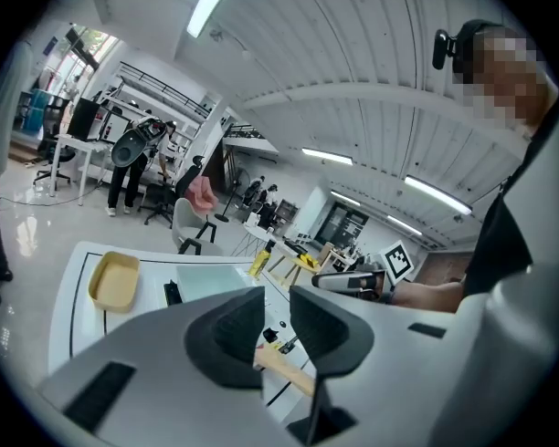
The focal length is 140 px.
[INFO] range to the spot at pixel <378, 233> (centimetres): 439
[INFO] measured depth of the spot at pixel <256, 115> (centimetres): 293
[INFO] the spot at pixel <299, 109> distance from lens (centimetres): 217
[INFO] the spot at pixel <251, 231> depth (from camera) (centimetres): 158
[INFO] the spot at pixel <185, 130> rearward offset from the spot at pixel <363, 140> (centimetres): 315
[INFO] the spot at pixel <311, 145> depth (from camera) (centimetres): 329
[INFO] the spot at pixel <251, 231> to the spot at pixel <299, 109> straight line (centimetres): 245
